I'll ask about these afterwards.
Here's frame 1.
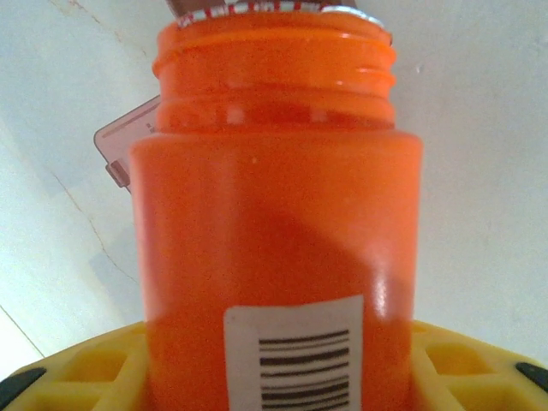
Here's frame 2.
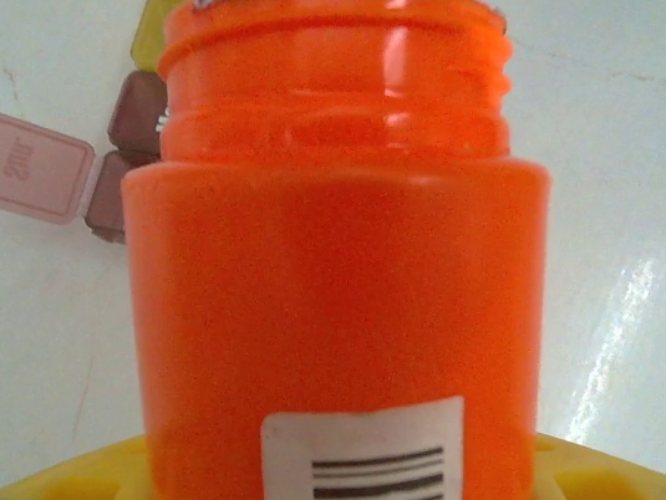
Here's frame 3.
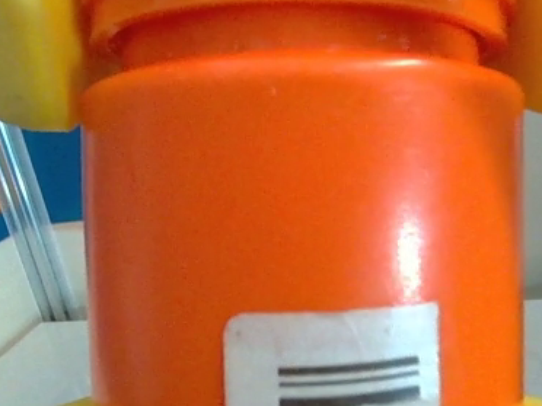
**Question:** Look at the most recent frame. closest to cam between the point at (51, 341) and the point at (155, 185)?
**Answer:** The point at (155, 185).

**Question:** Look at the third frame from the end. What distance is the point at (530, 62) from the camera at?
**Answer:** About 7.7 centimeters.

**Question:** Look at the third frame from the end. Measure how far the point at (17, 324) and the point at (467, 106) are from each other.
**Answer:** About 57.6 centimeters.

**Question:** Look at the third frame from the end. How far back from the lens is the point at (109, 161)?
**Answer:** About 9.8 centimeters.

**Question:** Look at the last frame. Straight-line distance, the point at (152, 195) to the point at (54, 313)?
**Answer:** About 87.8 centimeters.

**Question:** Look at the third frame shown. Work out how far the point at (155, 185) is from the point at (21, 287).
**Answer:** About 85.4 centimeters.

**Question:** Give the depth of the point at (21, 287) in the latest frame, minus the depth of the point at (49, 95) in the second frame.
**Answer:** 63.9 centimeters.

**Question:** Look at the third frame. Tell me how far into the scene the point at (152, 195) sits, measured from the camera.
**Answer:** About 5.2 centimeters.

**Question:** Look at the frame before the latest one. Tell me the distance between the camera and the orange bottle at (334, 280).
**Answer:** About 5.1 centimeters.

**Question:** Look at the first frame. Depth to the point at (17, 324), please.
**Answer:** About 45.5 centimeters.

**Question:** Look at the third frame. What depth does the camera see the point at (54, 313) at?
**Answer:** About 85.8 centimeters.

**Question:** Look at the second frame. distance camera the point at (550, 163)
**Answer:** About 17.6 centimeters.

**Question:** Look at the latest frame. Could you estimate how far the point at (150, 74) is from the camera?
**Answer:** About 5.2 centimeters.

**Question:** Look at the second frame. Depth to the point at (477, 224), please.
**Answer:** About 5.3 centimeters.

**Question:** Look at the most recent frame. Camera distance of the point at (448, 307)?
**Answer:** About 5.3 centimeters.

